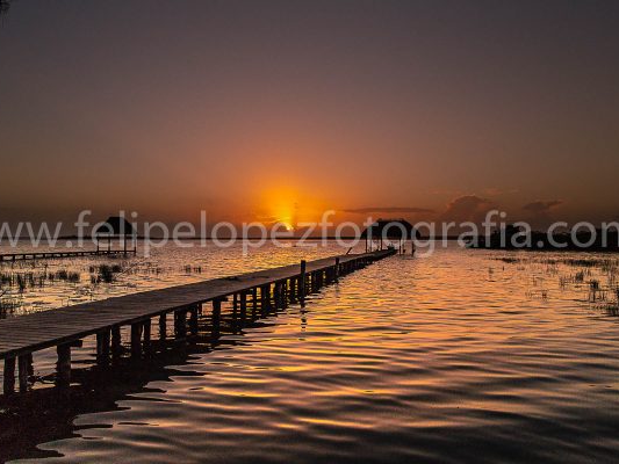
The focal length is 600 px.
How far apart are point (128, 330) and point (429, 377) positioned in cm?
903

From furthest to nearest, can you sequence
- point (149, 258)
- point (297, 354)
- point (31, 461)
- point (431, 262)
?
point (149, 258)
point (431, 262)
point (297, 354)
point (31, 461)

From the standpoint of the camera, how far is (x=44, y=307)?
19529 millimetres

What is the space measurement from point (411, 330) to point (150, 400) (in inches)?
314

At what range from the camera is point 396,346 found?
12.4m

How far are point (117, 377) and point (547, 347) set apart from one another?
27.4 feet

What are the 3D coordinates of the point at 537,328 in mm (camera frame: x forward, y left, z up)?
(14909, -5582, -2382)

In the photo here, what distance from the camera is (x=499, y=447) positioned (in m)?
6.36

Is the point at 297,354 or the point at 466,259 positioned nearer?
the point at 297,354

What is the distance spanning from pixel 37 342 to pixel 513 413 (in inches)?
255

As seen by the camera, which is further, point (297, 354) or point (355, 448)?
point (297, 354)

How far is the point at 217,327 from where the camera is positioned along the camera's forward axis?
15.7 m

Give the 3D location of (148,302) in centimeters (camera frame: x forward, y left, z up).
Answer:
(1409, 381, -166)

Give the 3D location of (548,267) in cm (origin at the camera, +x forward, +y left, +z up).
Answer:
(4346, -1709, -254)

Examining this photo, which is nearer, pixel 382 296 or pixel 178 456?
pixel 178 456

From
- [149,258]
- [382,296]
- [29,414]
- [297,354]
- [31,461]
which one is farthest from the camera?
[149,258]

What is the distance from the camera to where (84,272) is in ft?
132

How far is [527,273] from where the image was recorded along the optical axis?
37270 mm

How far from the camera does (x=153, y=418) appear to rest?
735 cm

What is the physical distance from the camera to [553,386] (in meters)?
9.00

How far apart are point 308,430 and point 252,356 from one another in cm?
481

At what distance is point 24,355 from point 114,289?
18521mm

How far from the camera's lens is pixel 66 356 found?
29.4 feet
